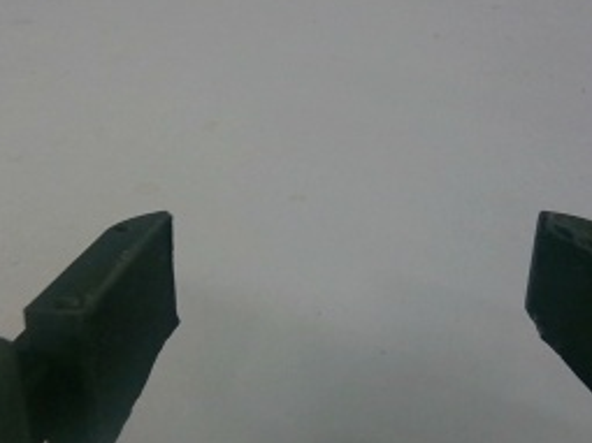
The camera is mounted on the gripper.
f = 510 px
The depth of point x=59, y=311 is 0.065 metres.
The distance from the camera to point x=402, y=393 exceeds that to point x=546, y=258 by 0.050 metres.
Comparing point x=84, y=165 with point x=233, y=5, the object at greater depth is point x=233, y=5.
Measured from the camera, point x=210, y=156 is 0.206 metres away.
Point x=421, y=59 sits 0.252 metres from the camera.
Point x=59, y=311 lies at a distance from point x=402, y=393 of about 0.101 metres.
